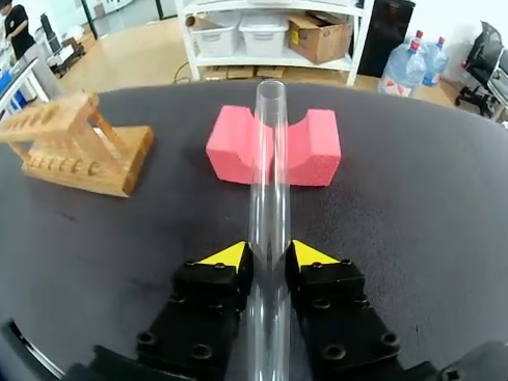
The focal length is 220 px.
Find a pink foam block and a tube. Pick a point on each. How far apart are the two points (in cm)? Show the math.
Pink foam block: pixel (315, 155), depth ≈ 13.4 cm
Tube: pixel (269, 306), depth ≈ 9.0 cm
Difference in the image plane ≈ 7.9 cm
Depth difference = 13.4 − 9.0 = 4.4 cm
Distance = √(difference in the image plane² + depth difference²) = √(7.9² + 4.4²) = 9.0 cm
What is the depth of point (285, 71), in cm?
151.6
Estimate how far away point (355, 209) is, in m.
0.154
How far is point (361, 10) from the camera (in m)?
0.987
